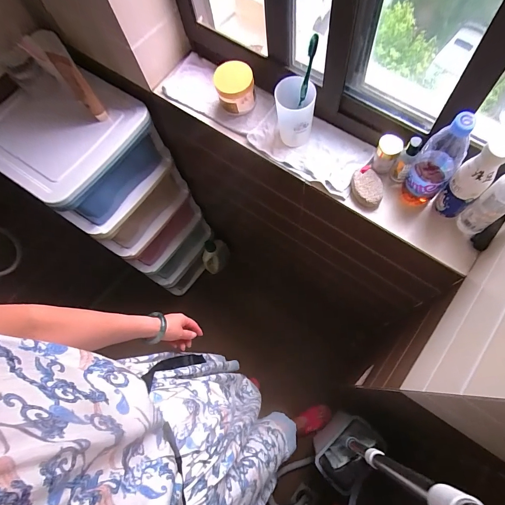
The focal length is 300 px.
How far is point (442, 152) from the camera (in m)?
0.509
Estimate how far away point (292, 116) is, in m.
0.582
